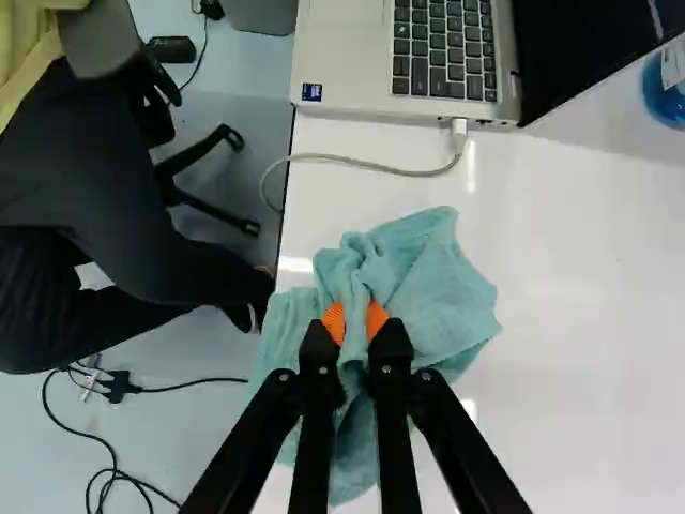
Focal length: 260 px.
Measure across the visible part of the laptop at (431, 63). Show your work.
Real size ≈ 26.7 cm
Edge pixels: (293, 63), (627, 63)
Size in the image = 627 - 293 = 334 px
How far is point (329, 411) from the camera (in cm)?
10.7
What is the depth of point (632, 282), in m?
0.241
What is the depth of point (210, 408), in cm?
92.0
